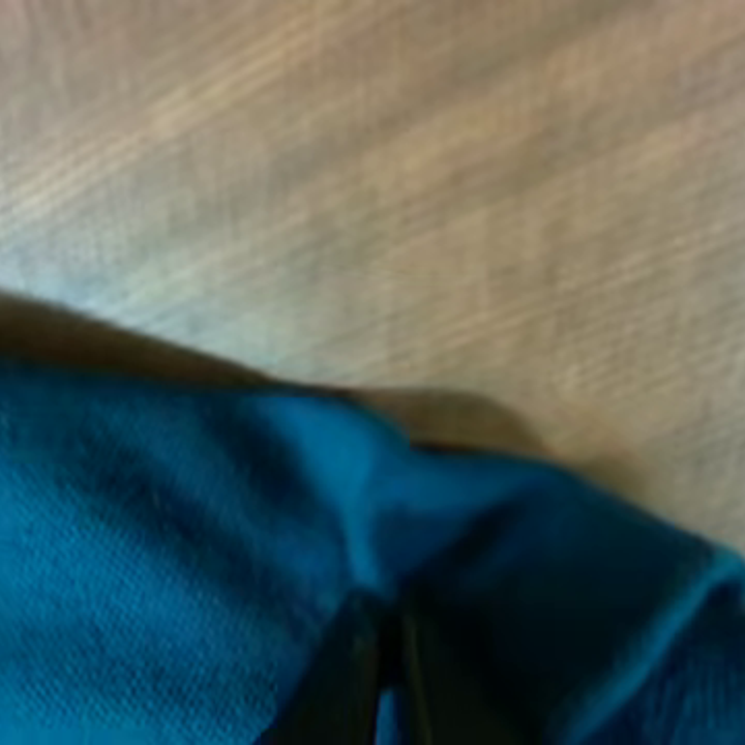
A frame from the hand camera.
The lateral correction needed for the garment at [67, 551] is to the left.
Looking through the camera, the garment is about 11 centimetres away.
